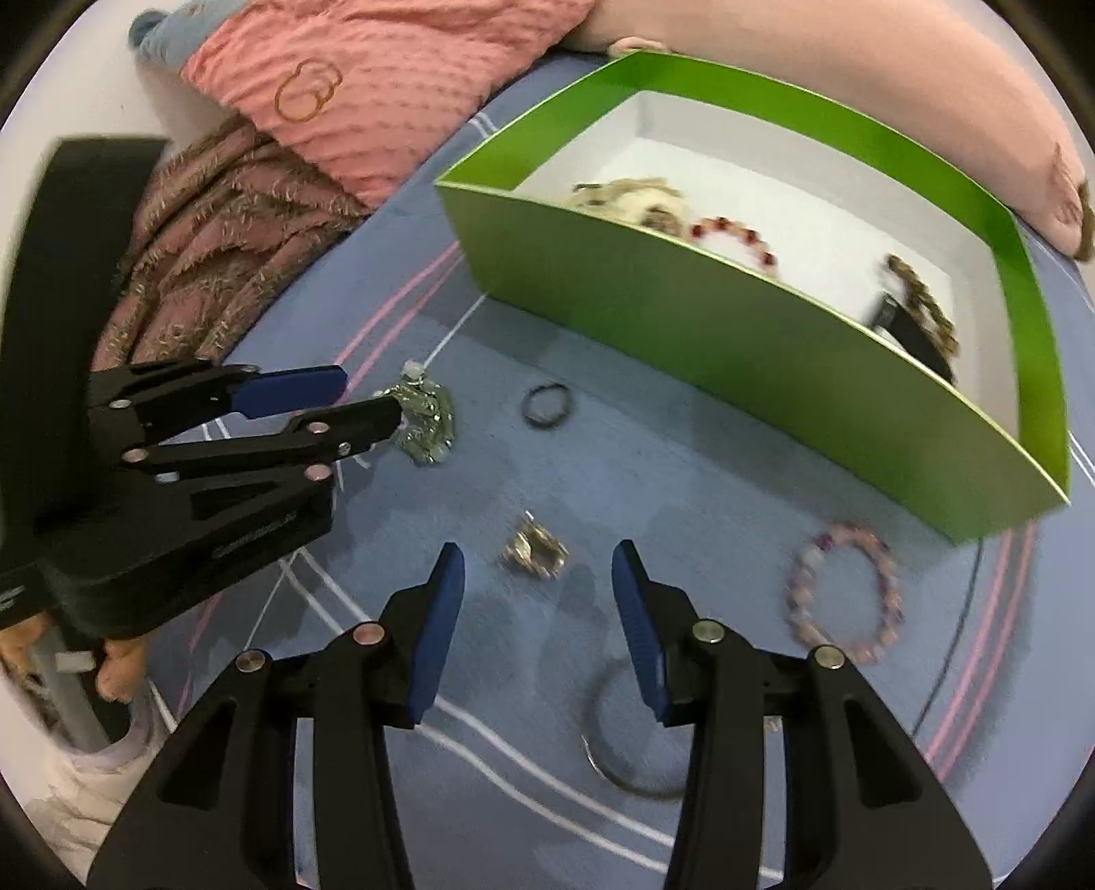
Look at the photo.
> Before the grasp: does the gold trinket located at (536, 550) fit within a 5 cm grip aperture? Return a boolean.
true
> How far is the gold trinket located at (536, 550) from the green box located at (745, 357)?
9.9 cm
> Depth of the green box located at (745, 357) from the viewer?
13.0 cm
